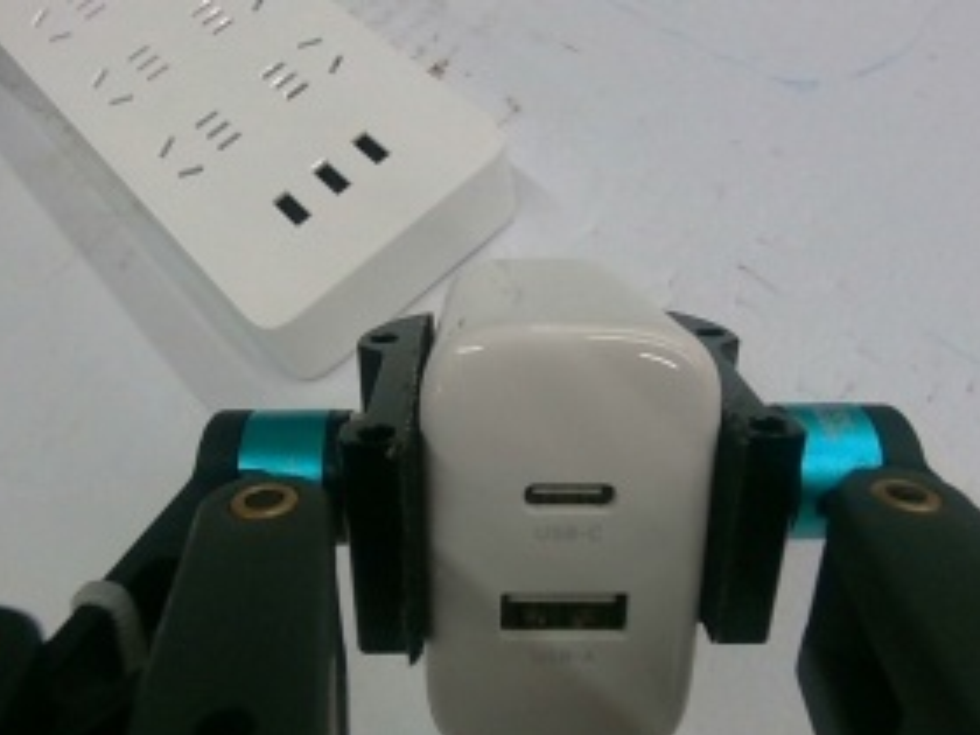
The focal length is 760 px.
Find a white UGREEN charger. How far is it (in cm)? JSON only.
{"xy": [568, 404], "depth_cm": 8.4}
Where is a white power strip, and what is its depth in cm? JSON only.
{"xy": [316, 169], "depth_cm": 20.9}
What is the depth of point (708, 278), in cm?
21.3
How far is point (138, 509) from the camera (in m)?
0.208
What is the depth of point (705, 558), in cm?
9.4
